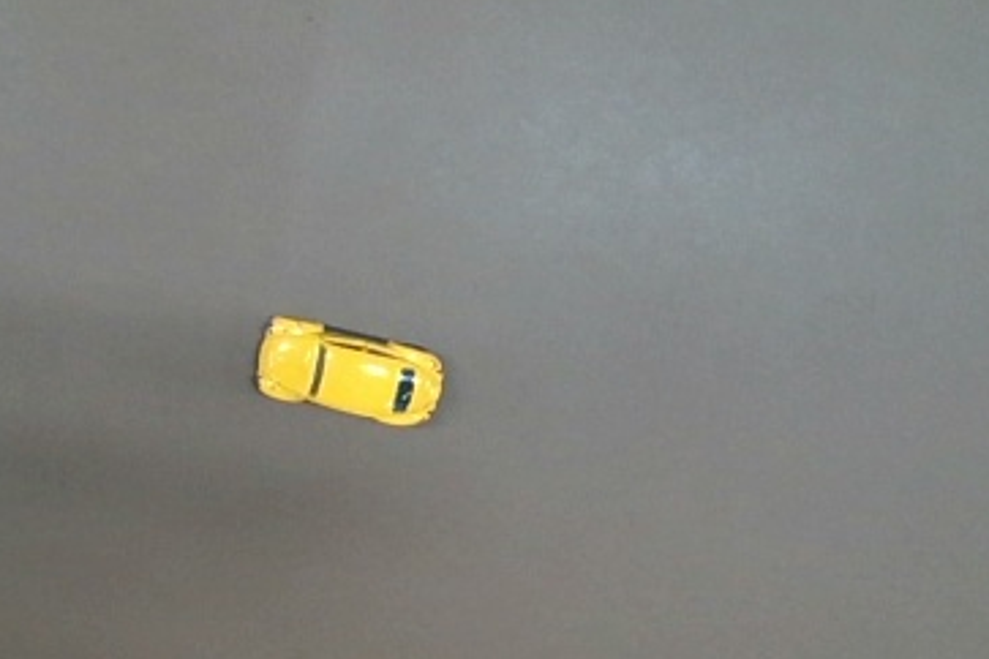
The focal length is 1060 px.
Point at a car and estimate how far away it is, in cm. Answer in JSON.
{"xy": [350, 371], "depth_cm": 59.2}
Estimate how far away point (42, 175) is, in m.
0.615
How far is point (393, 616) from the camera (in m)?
0.644
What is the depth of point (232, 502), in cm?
63.8
